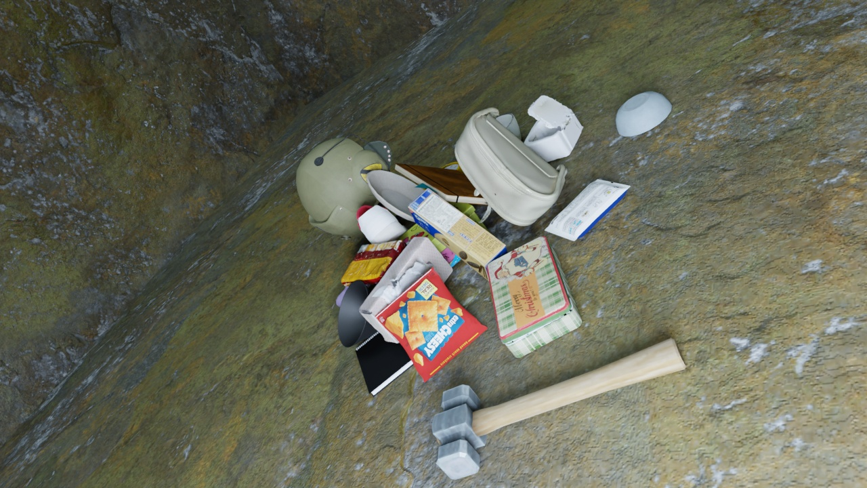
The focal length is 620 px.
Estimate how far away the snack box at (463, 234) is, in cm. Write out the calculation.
Endpoints: (415, 198), (493, 259)
Physical size ≈ 17.8 cm
Size in pixels = √((493 - 415)² + (259 - 198)²) = 99 px
Distance = focal length × physical size / size in pixels = 620 × 17.8 / 99 = 111.5 cm
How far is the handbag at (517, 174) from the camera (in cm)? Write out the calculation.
Endpoints: (463, 130), (552, 205)
Physical size ≈ 22.0 cm
Size in pixels = √((552 - 463)² + (205 - 130)²) = 116 px
Distance = focal length × physical size / size in pixels = 620 × 22.0 / 116 = 117.6 cm
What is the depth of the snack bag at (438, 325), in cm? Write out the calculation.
Endpoints: (403, 292), (456, 356)
Physical size ≈ 13.5 cm
Size in pixels = √((456 - 403)² + (356 - 292)²) = 83 px
Distance = focal length × physical size / size in pixels = 620 × 13.5 / 83 = 100.8 cm
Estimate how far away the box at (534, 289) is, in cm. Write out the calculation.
Endpoints: (506, 254), (551, 341)
Physical size ≈ 15.1 cm
Size in pixels = √((551 - 506)² + (341 - 254)²) = 98 px
Distance = focal length × physical size / size in pixels = 620 × 15.1 / 98 = 95.5 cm
